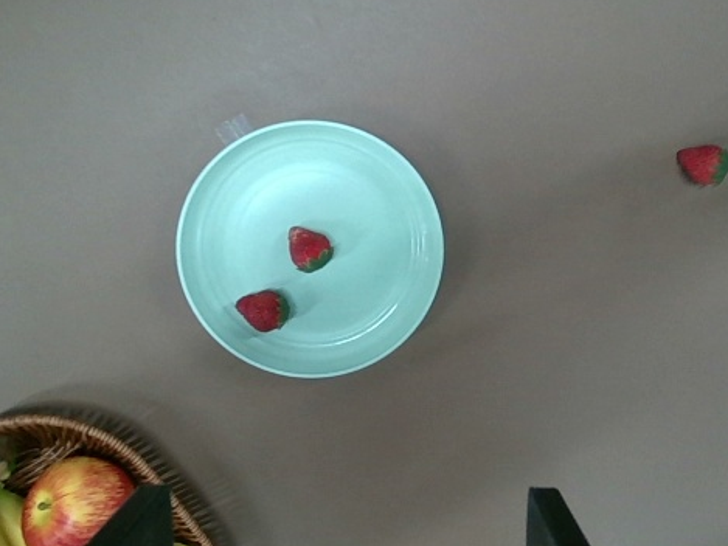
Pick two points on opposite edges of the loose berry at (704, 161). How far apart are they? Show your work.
Real size ≈ 3.3 cm
Endpoints: (704, 145), (704, 186)
Size in pixels = 186 - 145 = 41 px
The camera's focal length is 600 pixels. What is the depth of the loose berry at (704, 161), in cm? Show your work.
Distance = focal length · real size / size in pixels = 600 · 3.3 / 41 = 48.3 cm
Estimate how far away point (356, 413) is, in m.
0.512
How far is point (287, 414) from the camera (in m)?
0.506
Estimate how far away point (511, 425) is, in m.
0.530
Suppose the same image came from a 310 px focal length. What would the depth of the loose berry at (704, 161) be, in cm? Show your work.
Distance = focal length · real size / size in pixels = 310 · 3.3 / 41 = 25.0 cm
